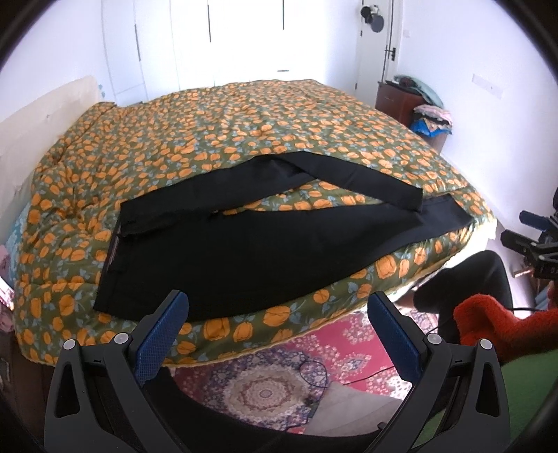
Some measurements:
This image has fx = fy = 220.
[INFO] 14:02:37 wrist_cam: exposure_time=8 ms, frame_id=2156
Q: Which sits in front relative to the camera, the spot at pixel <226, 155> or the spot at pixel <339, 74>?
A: the spot at pixel <226, 155>
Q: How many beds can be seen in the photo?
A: One bed
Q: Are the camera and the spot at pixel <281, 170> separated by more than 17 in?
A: yes
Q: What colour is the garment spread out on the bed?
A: The garment is black.
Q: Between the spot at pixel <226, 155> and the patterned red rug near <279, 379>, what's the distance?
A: around 30.5 in
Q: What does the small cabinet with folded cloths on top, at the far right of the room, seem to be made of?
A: It seems to be made of wood.
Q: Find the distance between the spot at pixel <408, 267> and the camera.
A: around 14.1 in
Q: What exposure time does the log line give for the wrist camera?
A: The log line gives an exposure time of 8 ms.
